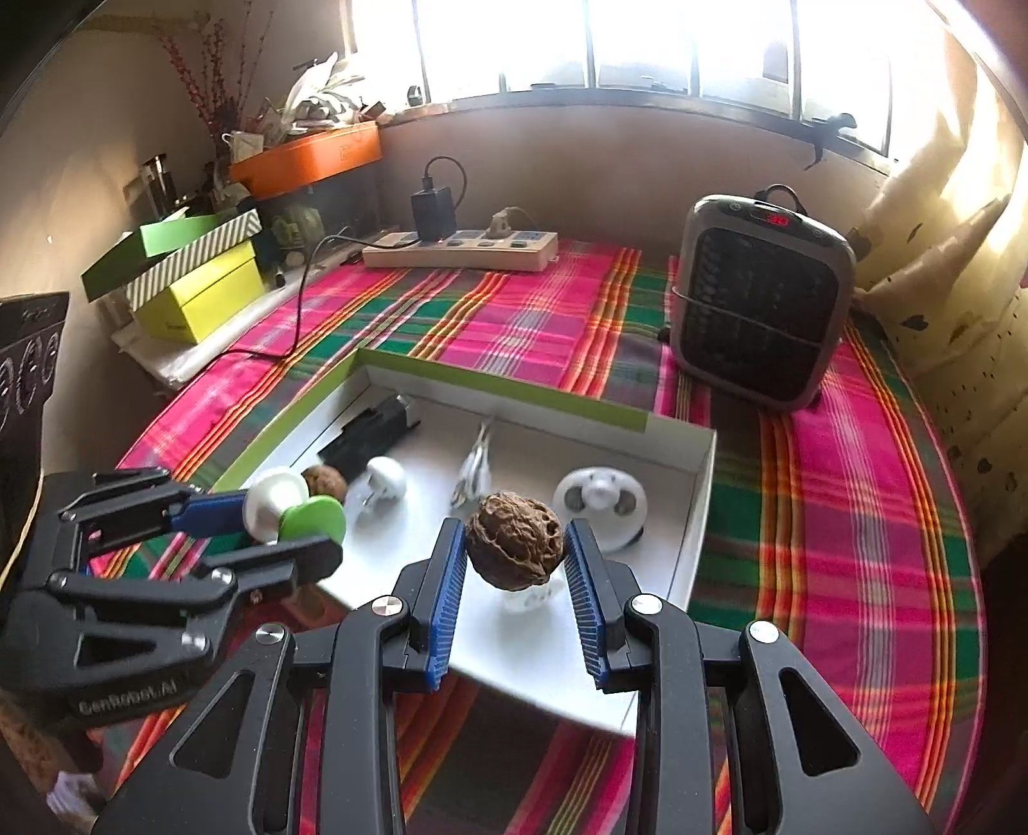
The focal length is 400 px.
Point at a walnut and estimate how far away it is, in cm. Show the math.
Position in the image: (515, 537)
Endpoints: (471, 517), (556, 566)
Size in pixels = √((556 - 471)² + (566 - 517)²) = 98 px
Physical size ≈ 2.8 cm
Depth = focal length × physical size / size in pixels = 400 × 2.8 / 98 = 11.4 cm
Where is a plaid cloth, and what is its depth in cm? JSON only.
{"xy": [836, 532], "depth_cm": 16.7}
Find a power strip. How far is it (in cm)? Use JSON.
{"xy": [522, 250], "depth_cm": 40.2}
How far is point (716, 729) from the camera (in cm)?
11.4
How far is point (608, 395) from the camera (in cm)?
26.0
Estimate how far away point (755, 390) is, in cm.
22.6
